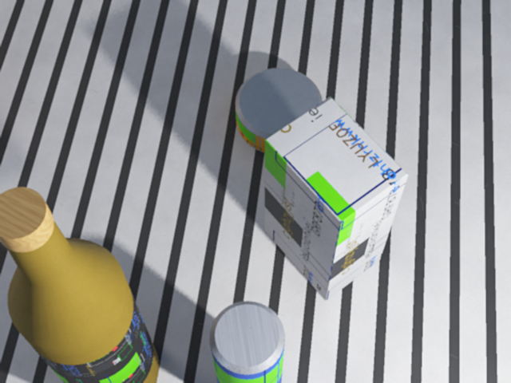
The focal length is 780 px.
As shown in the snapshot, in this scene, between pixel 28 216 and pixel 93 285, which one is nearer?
pixel 28 216

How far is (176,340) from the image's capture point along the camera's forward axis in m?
0.68

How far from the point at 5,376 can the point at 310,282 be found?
0.907ft

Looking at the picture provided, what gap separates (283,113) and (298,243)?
145 millimetres

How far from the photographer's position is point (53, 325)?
1.556 ft

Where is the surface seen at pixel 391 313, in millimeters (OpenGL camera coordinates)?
(120, -108, -691)

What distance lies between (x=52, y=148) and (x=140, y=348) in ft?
0.91

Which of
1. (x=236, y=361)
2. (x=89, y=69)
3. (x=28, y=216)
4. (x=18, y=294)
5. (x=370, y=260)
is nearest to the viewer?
(x=28, y=216)

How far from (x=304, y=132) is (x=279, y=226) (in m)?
0.12

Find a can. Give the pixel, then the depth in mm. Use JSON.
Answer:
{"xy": [247, 344], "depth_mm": 542}

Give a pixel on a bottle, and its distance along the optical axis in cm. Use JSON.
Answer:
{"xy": [72, 299], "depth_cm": 46.6}

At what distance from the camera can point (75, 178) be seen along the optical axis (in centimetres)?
75.8

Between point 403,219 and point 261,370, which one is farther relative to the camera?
point 403,219

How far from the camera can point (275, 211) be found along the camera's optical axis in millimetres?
669

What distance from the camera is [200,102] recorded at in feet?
2.62

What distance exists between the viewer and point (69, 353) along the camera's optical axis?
1.633 ft

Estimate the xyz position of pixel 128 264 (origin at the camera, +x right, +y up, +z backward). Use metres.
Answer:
(-0.116, -0.067, -0.715)

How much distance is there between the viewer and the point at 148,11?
856mm

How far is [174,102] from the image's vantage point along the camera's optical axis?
79.9cm
